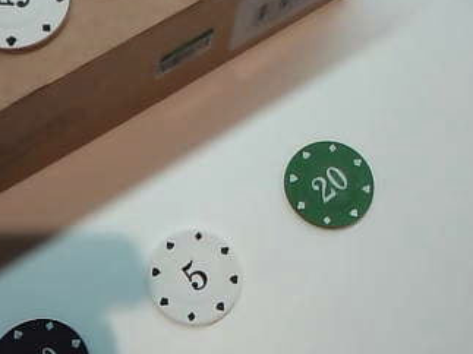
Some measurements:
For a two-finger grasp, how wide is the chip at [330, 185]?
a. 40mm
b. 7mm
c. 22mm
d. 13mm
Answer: a. 40mm
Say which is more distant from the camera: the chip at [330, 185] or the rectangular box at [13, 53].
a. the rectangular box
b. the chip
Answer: b. the chip
